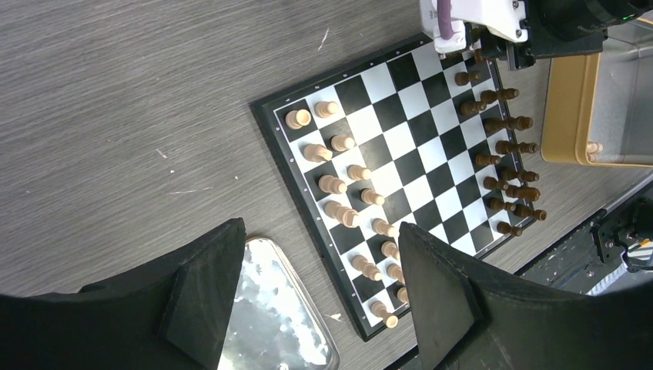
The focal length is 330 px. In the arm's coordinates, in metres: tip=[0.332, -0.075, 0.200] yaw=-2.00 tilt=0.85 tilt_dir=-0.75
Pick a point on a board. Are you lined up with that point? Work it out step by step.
Board: at (395, 92)
Going straight down, the gripper lands at: (257, 191)
Error right in the picture ≈ 0.141 m
Error up in the picture ≈ 0.101 m
Picture right, in the arm's axes = (cos(yaw), sin(yaw)) = (cos(-2.00), sin(-2.00)) = (-0.416, -0.909)
Picture up, in the arm's axes = (-sin(yaw), cos(yaw)) = (0.909, -0.416)
Move = error right · picture right + error up · picture up = 0.141 · (-0.416, -0.909) + 0.101 · (0.909, -0.416) = (0.033, -0.170) m
Target = tip + move = (0.332, -0.075) + (0.033, -0.170) = (0.365, -0.245) m
Length of the move = √(0.033² + (-0.170)²) = 0.173 m
Lined up (within 0.02 m)? 0.173 ≥ 0.02, so no
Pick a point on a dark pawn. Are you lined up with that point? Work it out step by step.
Dark pawn: at (504, 227)
Going straight down, the gripper lands at: (257, 191)
Error right in the picture ≈ 0.300 m
Error up in the picture ≈ -0.053 m
Picture right, in the arm's axes = (cos(yaw), sin(yaw)) = (cos(-2.00), sin(-2.00)) = (-0.416, -0.909)
Picture up, in the arm's axes = (-sin(yaw), cos(yaw)) = (0.909, -0.416)
Move = error right · picture right + error up · picture up = 0.300 · (-0.416, -0.909) + (-0.053) · (0.909, -0.416) = (-0.173, -0.251) m
Target = tip + move = (0.332, -0.075) + (-0.173, -0.251) = (0.159, -0.326) m
Length of the move = √((-0.173)² + (-0.251)²) = 0.305 m
Lined up (within 0.02 m)? 0.305 ≥ 0.02, so no
